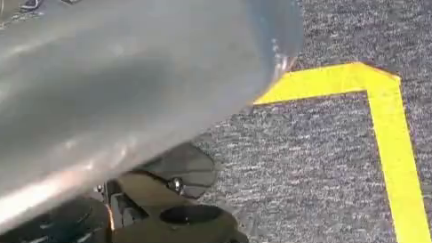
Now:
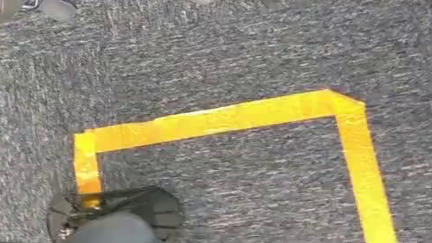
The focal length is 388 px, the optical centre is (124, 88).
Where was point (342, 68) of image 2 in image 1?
[377, 39]
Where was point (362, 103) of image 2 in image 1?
[397, 77]
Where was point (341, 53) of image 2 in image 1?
[377, 23]
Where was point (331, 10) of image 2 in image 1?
out of view
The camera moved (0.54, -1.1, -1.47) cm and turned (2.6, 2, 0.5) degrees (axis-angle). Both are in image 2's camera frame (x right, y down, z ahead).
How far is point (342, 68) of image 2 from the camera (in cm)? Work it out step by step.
Same point in image 1: (377, 39)
Lens distortion: small
Corrected for the turn = (377, 39) rotated by (-2.6, -2, -0.5) degrees = (357, 56)
Disparity in x = 357 - 342 = 15 px
Pixels from centre = 357 - 124 = 233 px
Depth = (focal length * move right - pixels from centre * move ahead) / disparity = (388 * 0.54 - 233 * (-1.47)) / 15 = (209.52 - (-342.51)) / 15 = 552.03 / 15 = 36.8 cm
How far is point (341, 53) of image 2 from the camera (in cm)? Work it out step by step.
Same point in image 1: (377, 23)
Lens distortion: small
Corrected for the turn = (377, 23) rotated by (-2.6, -2, -0.5) degrees = (356, 40)
Disparity in x = 356 - 341 = 15 px
Pixels from centre = 356 - 124 = 232 px
Depth = (focal length * move right - pixels from centre * move ahead) / disparity = (388 * 0.54 - 232 * (-1.47)) / 15 = (209.52 - (-341.04)) / 15 = 550.56 / 15 = 36.7 cm
